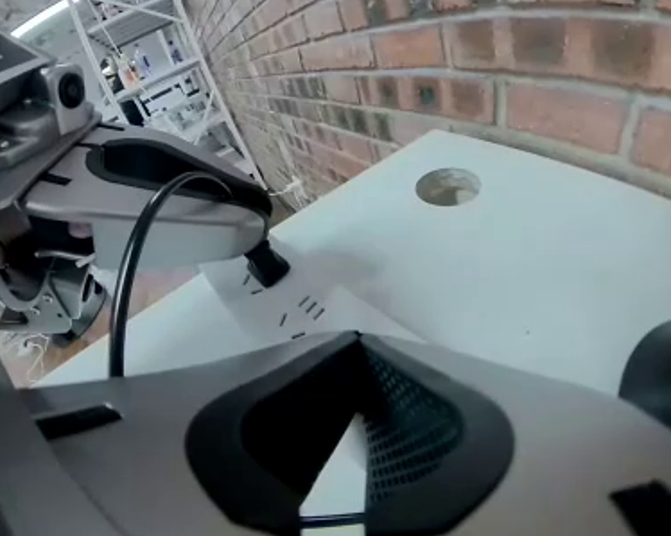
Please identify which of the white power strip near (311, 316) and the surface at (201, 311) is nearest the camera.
white power strip near (311, 316)

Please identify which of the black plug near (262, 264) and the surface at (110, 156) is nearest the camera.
surface at (110, 156)

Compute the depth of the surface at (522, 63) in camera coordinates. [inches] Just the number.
6.0

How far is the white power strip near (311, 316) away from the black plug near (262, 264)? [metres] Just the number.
0.041

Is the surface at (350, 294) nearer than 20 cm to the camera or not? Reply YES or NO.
YES.

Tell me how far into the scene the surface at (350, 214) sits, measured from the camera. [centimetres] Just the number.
23.3

